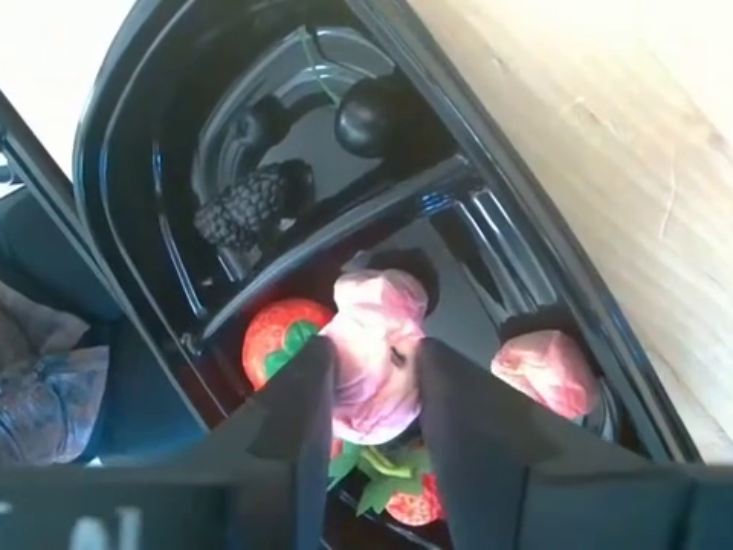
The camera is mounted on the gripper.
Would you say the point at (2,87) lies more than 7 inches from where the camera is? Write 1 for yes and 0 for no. 1
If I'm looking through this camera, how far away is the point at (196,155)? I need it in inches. About 7.7 inches.
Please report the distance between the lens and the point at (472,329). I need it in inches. 6.9 inches, roughly.
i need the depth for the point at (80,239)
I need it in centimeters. Close to 26.8 centimeters.
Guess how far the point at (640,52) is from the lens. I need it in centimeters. About 13.2 centimeters.
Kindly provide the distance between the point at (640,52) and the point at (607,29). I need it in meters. roughly 0.010 meters
